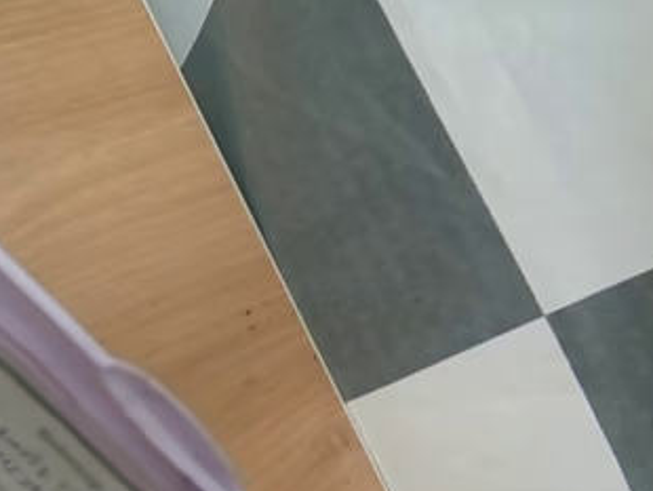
how far between the spot at <335, 283> and the spot at <512, 424>
I need it in inches. Tell me briefly. approx 3.1 inches
How far away from the viewer does the spot at <607, 15> sit? I need it in inches. Tell me briefly. Roughly 8.8 inches.
How far away does the spot at <453, 306> sit from the point where this was shot? I need it in inches. Tell me briefly. Close to 10.7 inches.
Do you think the spot at <51, 268> or the spot at <209, 205> is closer to the camera? Answer in a sentence. The spot at <51, 268> is nearer the lens.
So how far away from us is the spot at <595, 201> in this picture? I need it in inches. Answer in a sentence. Its depth is about 9.4 inches.
